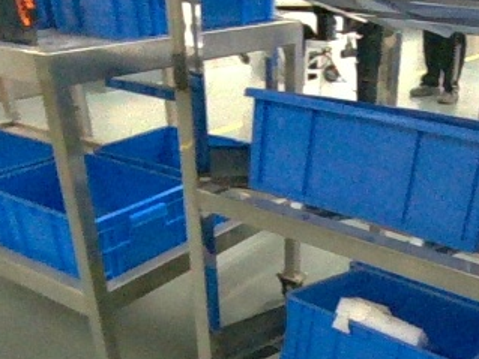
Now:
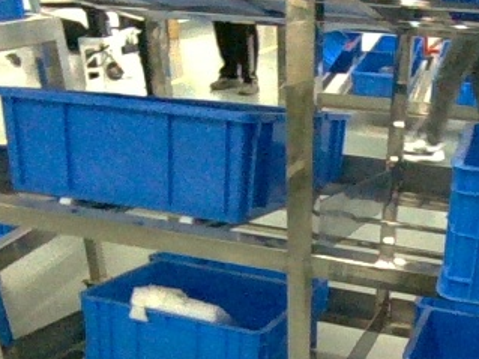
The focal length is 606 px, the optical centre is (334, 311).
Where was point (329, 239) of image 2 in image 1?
out of view
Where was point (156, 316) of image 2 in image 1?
[359, 329]
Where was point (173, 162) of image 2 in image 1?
[414, 181]
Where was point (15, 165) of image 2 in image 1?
[255, 165]
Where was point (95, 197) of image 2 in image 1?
[327, 205]
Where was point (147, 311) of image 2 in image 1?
[351, 323]
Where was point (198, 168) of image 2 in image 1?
[441, 190]
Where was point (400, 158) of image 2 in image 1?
out of view
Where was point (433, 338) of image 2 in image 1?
out of view
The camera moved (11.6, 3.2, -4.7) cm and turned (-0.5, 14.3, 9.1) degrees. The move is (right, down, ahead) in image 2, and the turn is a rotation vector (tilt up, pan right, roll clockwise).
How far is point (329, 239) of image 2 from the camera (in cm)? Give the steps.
Same point in image 1: out of view, so can't triangulate
Depth by eye ~ 104.5 cm
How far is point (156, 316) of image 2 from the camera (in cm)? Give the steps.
Same point in image 1: (359, 329)
Lens distortion: small
Corrected for the turn = (359, 329) rotated by (0.5, -14.3, -9.1) degrees = (209, 332)
Parallax in x = 209 - 156 = 53 px
Pixels from centre = 209 - 334 = -125 px
Depth = (focal length * move right - pixels from centre * move ahead) / parallax = (606 * 11.6 - (-125) * (-4.7)) / 53 = (7029.6 - 587.5) / 53 = 6442.1 / 53 = 121.5 cm
